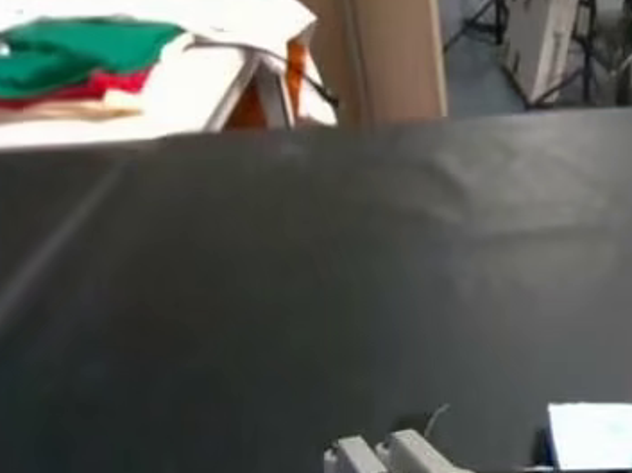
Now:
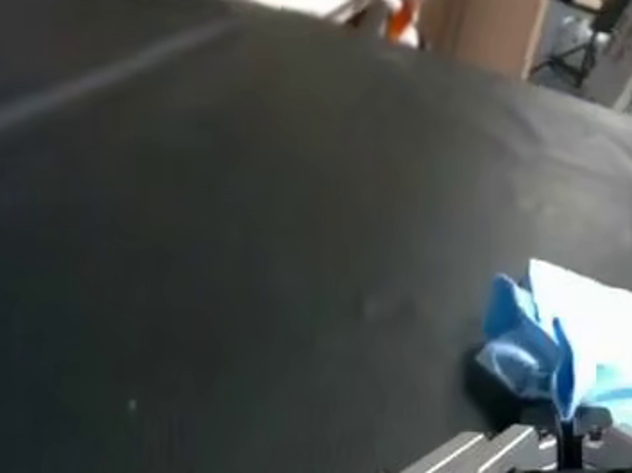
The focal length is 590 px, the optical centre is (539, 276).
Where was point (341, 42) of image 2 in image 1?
[231, 149]
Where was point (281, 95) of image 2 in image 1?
[188, 254]
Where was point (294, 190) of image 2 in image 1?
[230, 374]
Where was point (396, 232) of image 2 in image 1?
[347, 378]
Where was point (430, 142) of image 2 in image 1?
[354, 243]
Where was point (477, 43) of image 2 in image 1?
[383, 48]
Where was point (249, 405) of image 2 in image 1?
out of view
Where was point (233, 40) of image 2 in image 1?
[121, 203]
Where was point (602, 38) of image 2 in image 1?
out of view
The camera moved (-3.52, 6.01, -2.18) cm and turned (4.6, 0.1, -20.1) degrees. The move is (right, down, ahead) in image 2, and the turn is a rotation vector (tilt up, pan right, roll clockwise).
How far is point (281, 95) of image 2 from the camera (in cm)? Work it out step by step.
In image 1: (188, 254)
Lens distortion: small
Without the rotation = (188, 254) rotated by (-4.6, -0.1, 20.1) degrees = (210, 182)
Parallax in y = 182 − 95 = 87 px
Pixels from centre = 182 − 276 = -94 px
Depth = (focal length × move down − pixels from centre × move ahead) / parallax = (590 × 6.01 − (-94) × (-2.18)) / 87 = (3545.9 − 204.92) / 87 = 3340.98 / 87 = 38.4 cm
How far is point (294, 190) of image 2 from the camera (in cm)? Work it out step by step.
In image 1: (230, 374)
Lens distortion: small
Without the rotation = (230, 374) rotated by (-4.6, -0.1, 20.1) degrees = (203, 308)
Parallax in y = 308 − 190 = 118 px
Pixels from centre = 308 − 276 = 32 px
Depth = (focal length × move down − pixels from centre × move ahead) / parallax = (590 × 6.01 − 32 × (-2.18)) / 118 = (3545.9 − (-69.76)) / 118 = 3615.66 / 118 = 30.6 cm
